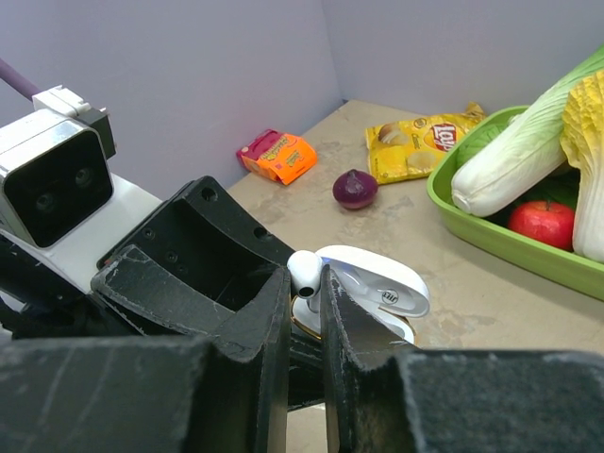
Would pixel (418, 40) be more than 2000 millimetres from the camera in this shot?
no

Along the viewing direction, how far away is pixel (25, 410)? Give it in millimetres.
around 30 millimetres

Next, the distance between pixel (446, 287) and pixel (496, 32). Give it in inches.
around 16.6 inches

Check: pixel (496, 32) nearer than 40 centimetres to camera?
no

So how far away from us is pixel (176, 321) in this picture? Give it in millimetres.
around 145 millimetres

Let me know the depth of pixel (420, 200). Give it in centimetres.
around 62.4 centimetres

